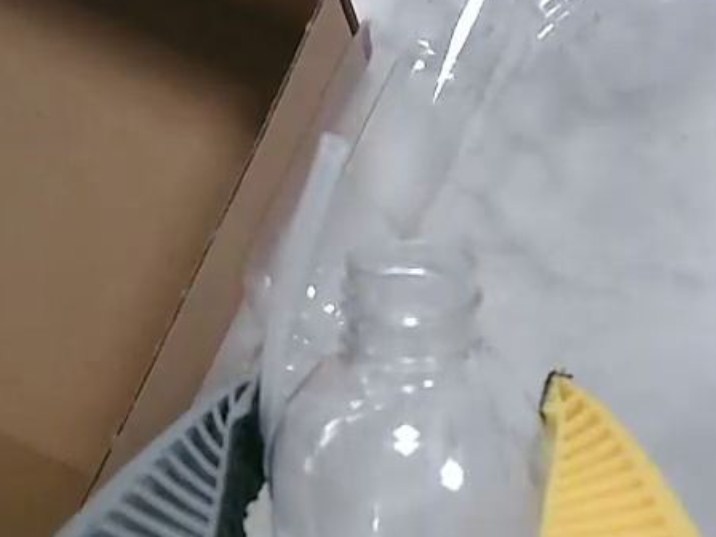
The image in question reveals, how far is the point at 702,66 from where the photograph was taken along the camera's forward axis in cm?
19.5

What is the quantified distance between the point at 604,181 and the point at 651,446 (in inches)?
2.79

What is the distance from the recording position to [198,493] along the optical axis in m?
0.10

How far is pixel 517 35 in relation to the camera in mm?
199

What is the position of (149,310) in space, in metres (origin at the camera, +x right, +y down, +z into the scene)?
(-0.060, 0.012, 0.208)

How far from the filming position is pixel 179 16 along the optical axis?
8.26 inches

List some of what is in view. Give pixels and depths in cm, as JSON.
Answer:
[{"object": "cardboard box", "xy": [71, 175], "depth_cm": 21.0}]

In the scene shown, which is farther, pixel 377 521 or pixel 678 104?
pixel 678 104

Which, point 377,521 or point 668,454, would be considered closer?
point 377,521

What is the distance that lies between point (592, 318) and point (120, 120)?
0.469 ft

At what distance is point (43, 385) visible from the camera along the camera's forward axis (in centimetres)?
20.9

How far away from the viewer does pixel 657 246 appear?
0.638 ft

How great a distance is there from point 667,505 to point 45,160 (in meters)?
0.19

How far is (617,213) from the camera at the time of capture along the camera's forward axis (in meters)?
0.20

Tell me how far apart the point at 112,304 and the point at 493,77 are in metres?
0.12

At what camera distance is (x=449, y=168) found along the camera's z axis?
200 millimetres

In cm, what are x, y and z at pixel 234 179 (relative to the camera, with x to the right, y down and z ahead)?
(-3.5, -2.5, 20.6)
